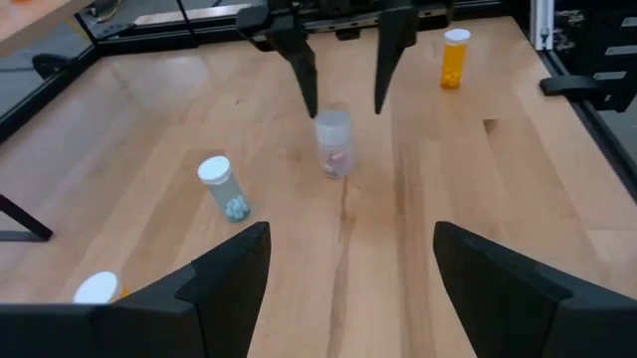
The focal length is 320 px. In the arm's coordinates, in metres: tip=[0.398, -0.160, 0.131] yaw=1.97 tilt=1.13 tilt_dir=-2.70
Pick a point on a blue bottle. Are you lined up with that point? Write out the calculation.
Blue bottle: pixel (224, 189)
Spot straight below the gripper: below the image
Error right in the image ≈ -0.098 m
Error up in the image ≈ 0.115 m
Image right, in the arm's axes = (cos(yaw), sin(yaw)) = (cos(1.97), sin(1.97)) = (-0.389, 0.921)
Image up, in the arm's axes = (-sin(yaw), cos(yaw)) = (-0.921, -0.389)
Move = error right × image right + error up × image up = -0.098 × (-0.389, 0.921) + 0.115 × (-0.921, -0.389) = (-0.068, -0.135) m
Target = tip + move = (0.398, -0.160) + (-0.068, -0.135) = (0.330, -0.295) m
Distance to move = √((-0.068)² + (-0.135)²) = 0.151 m
Lined up (within 0.02 m)? 0.151 ≥ 0.02, so no
